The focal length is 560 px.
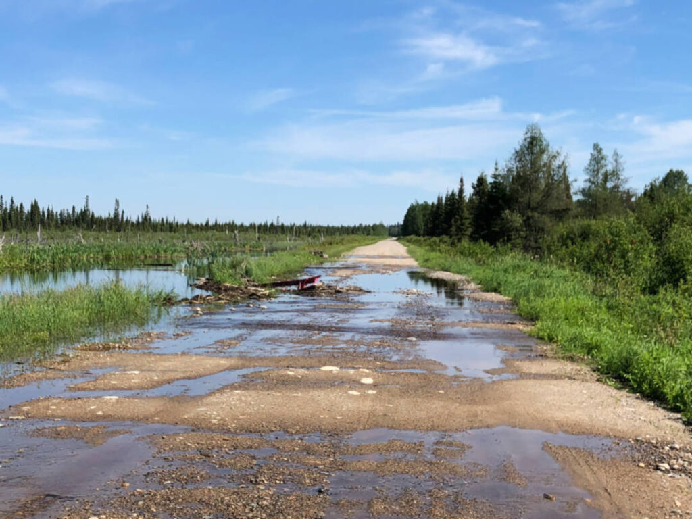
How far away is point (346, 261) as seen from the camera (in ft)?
156

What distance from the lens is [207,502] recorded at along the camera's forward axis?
464 cm

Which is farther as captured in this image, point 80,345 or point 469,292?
point 469,292

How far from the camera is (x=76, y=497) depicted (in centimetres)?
470

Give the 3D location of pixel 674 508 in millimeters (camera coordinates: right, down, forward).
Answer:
(2769, 2097, 4684)

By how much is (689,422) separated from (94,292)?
15261 millimetres

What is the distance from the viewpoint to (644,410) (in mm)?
7492

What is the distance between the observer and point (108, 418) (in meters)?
6.84

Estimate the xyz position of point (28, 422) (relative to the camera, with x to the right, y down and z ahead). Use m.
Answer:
(-3.82, 1.95, 6.68)

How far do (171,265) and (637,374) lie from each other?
36.1m

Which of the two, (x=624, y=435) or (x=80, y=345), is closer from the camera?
(x=624, y=435)

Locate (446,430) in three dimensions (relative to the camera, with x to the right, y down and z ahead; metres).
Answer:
(1.20, 2.04, 6.66)

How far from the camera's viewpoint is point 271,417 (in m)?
6.95

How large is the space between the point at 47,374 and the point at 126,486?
16.5 feet

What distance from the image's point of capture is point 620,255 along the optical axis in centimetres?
2075

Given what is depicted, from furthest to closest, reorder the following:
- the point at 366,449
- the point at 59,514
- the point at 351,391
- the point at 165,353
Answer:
the point at 165,353, the point at 351,391, the point at 366,449, the point at 59,514

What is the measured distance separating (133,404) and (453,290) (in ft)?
63.1

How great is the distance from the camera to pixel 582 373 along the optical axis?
9.67 meters

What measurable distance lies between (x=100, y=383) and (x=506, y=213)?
124 feet

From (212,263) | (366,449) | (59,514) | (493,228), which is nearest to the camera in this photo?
(59,514)

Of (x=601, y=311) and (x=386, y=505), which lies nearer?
(x=386, y=505)

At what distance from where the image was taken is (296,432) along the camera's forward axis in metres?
6.45

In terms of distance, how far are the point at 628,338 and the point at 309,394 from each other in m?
6.82
